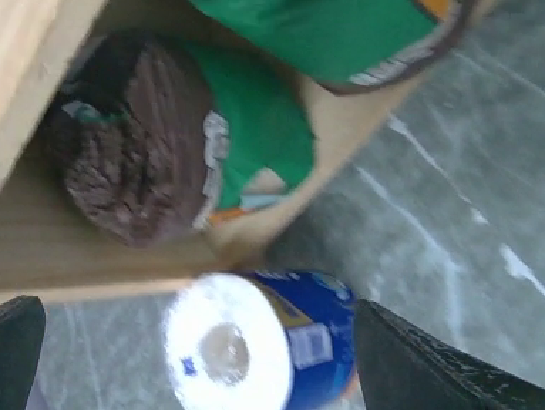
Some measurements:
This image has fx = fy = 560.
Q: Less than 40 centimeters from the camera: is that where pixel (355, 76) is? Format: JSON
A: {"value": true}
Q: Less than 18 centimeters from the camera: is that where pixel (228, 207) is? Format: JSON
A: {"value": false}
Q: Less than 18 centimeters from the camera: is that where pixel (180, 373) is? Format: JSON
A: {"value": false}
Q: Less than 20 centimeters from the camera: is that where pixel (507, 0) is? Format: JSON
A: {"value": false}
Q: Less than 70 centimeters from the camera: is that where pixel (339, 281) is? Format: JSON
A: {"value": true}
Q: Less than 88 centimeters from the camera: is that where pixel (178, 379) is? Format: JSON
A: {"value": true}
